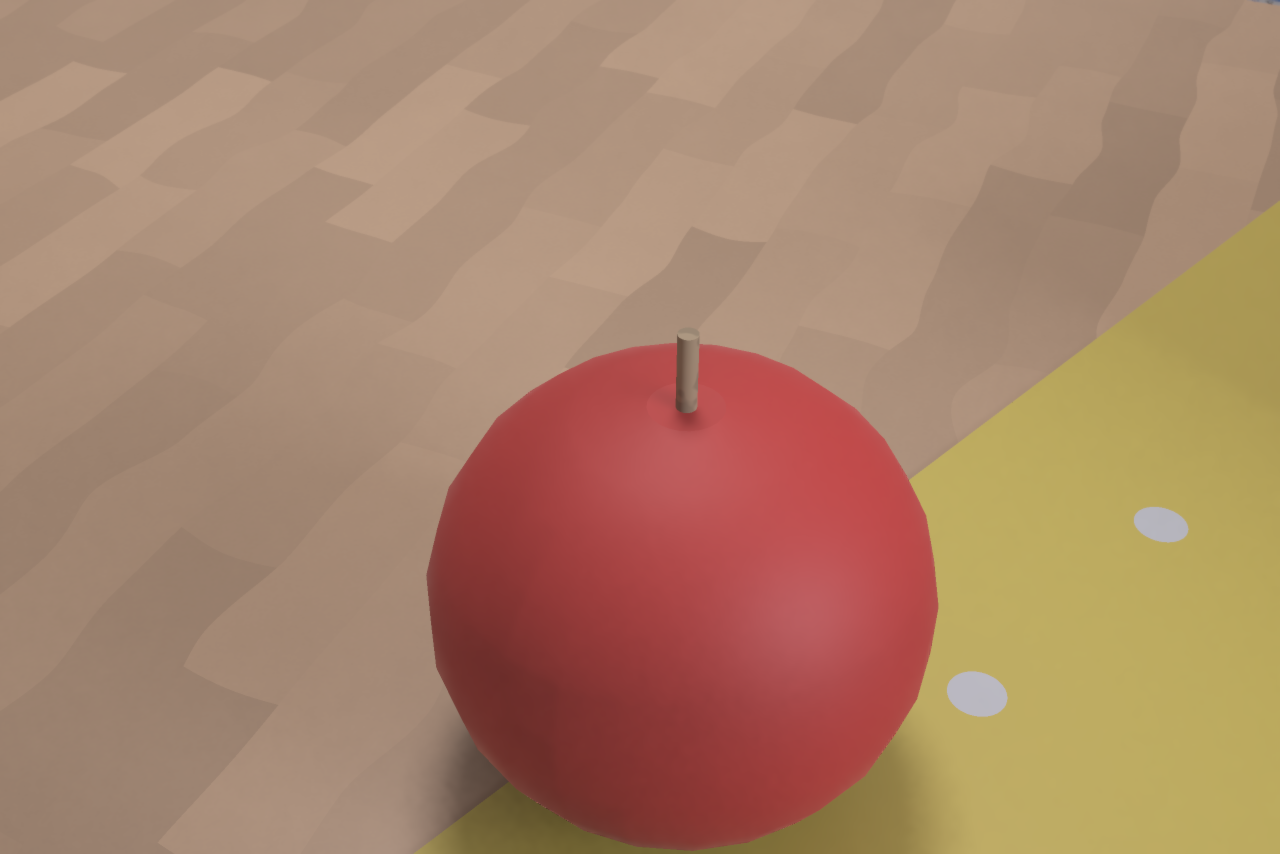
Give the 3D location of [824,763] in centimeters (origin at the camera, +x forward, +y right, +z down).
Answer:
(17.1, 2.1, 3.8)

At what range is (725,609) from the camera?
6.37 inches

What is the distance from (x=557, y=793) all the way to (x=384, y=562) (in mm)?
75

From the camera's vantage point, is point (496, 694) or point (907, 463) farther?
point (907, 463)

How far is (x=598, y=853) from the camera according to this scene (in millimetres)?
197

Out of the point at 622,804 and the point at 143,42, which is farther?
the point at 143,42

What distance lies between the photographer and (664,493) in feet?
0.543

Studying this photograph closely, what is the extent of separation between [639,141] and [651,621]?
207 mm

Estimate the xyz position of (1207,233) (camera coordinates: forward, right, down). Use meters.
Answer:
(0.319, 0.119, -0.041)

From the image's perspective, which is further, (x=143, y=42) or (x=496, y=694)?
(x=143, y=42)

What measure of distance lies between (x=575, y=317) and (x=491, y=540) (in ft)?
0.415

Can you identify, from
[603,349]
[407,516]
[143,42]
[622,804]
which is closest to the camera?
[622,804]

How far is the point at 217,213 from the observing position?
1.062 ft

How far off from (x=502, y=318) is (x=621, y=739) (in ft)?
0.465

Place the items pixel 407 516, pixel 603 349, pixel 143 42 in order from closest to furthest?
pixel 407 516
pixel 603 349
pixel 143 42

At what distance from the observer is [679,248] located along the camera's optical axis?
1.028 ft

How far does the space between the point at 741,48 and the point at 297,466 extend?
0.614ft

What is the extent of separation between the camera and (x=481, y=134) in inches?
13.86

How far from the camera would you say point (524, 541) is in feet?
0.553

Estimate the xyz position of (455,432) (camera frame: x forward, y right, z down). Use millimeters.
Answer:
(265, -32, 1)

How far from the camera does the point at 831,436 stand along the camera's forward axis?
0.579 ft

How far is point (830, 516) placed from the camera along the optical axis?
16.8 cm
